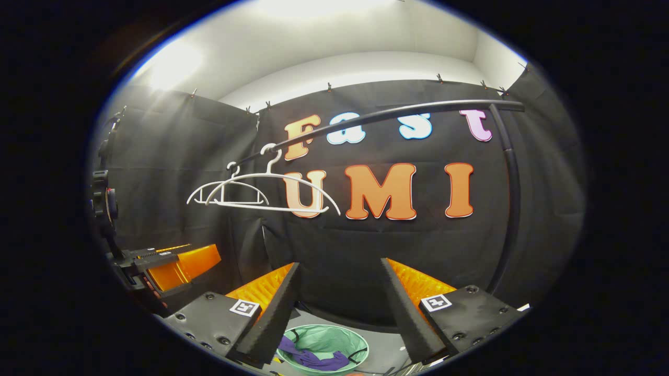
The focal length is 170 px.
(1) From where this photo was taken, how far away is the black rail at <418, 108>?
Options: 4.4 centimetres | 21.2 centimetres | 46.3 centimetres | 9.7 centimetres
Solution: 21.2 centimetres
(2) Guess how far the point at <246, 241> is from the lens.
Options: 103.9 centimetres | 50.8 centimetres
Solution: 103.9 centimetres
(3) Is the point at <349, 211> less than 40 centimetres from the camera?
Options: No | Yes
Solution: No
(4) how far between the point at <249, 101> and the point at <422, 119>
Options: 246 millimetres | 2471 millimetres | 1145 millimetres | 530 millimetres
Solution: 2471 millimetres
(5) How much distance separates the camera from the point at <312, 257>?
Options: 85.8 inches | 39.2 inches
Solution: 39.2 inches
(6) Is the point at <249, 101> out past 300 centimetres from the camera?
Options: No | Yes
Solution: No
